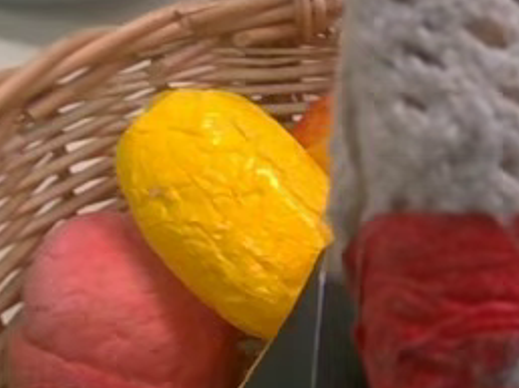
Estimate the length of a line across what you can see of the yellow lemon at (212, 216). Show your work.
True size: about 4.5 cm
Edge pixels: (169, 268), (286, 130)
Size in the image = sqrt((286 - 169)^2 + (268 - 130)^2) = 181 px
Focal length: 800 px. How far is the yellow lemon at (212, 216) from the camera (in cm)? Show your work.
Depth = focal length * true size / size in the image = 800 * 4.5 / 181 = 19.9 cm
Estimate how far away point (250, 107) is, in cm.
20.4
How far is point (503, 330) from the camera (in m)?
0.056
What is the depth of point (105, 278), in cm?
19.3
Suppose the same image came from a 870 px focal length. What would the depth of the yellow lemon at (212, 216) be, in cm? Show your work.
Depth = focal length * true size / size in the image = 870 * 4.5 / 181 = 21.6 cm
